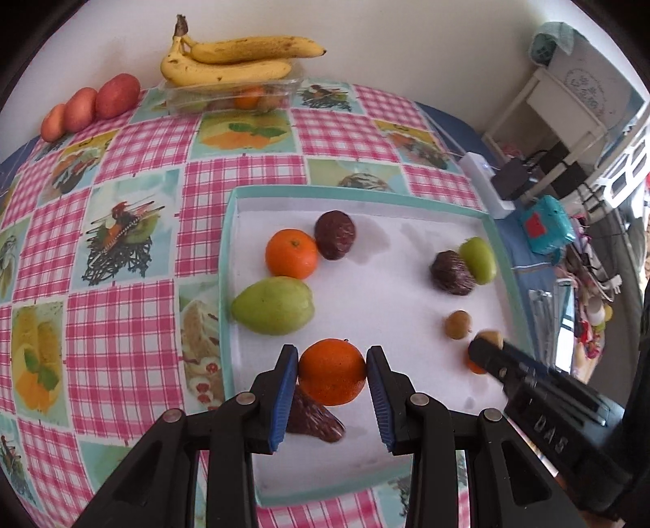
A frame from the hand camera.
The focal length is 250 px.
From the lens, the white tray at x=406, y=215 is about 23.9 centimetres away.
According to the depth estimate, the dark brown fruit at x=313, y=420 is 13.1 centimetres from the camera.
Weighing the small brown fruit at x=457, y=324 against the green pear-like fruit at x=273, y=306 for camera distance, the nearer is the green pear-like fruit.
